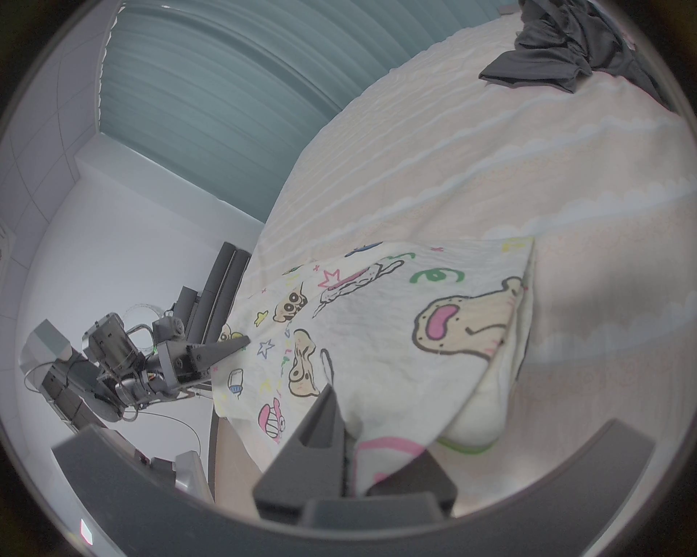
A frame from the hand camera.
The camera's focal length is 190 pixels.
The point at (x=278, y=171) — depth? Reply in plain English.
I'd say 158.3 cm.
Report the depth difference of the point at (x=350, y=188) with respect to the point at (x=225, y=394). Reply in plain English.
by 12.4 cm
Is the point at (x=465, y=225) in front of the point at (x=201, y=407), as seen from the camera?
yes
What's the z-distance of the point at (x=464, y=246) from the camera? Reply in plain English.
Approximately 11.9 cm.
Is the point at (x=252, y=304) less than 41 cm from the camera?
yes
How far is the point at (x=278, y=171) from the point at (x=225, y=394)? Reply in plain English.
Around 190.0 cm.
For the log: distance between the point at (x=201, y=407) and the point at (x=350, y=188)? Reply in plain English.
The distance is about 254.5 cm.
